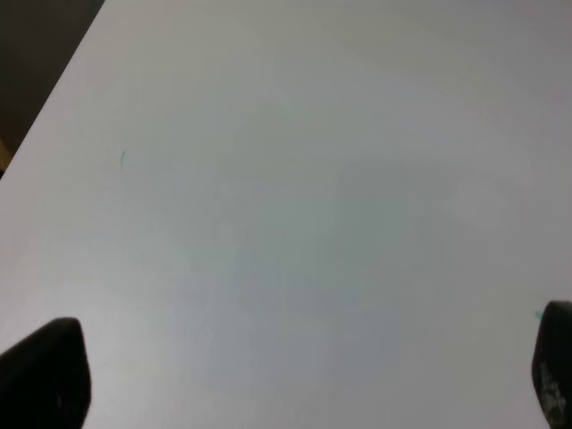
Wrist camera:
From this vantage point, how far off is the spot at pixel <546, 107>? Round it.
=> About 52cm
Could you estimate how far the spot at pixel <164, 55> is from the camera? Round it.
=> About 52cm
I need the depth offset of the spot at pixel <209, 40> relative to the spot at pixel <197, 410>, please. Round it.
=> About 21cm
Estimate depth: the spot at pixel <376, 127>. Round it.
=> About 49cm
